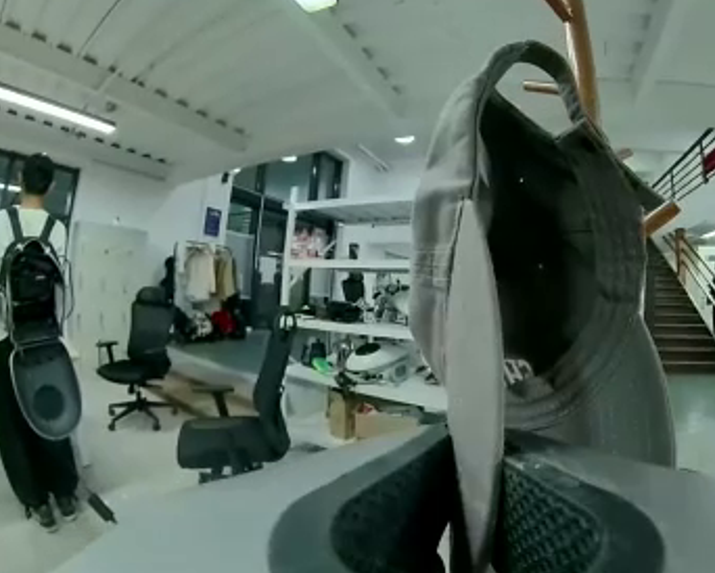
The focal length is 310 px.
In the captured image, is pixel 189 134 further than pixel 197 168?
No

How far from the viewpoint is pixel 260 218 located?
6.310m

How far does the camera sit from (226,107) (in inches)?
112.19

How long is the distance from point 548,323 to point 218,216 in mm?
5864

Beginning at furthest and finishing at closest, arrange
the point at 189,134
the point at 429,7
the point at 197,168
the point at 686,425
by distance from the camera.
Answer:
the point at 197,168, the point at 189,134, the point at 686,425, the point at 429,7

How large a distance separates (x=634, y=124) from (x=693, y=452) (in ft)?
9.097

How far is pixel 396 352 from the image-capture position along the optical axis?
2127 mm

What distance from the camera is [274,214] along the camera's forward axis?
661.3cm

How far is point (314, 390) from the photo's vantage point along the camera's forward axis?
10.103 feet

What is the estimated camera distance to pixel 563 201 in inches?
5.67

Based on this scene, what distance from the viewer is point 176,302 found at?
4.758 m

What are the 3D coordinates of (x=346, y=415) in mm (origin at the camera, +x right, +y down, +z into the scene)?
(-105, 890, 2171)

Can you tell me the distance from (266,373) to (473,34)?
2.402 m

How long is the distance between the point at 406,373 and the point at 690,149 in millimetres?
5843

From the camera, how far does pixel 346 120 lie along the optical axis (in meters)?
2.883

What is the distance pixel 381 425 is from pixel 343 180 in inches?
265.41

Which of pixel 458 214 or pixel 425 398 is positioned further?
pixel 425 398

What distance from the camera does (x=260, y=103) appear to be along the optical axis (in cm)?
275.7

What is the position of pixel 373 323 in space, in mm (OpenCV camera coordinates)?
(104, 256, 2231)

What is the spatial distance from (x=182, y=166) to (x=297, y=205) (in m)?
2.771

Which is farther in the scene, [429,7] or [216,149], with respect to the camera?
[216,149]

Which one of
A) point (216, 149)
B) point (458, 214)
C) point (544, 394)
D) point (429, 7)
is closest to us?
point (458, 214)

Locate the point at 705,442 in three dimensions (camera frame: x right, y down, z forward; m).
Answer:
(2.792, 1.422, 1.474)
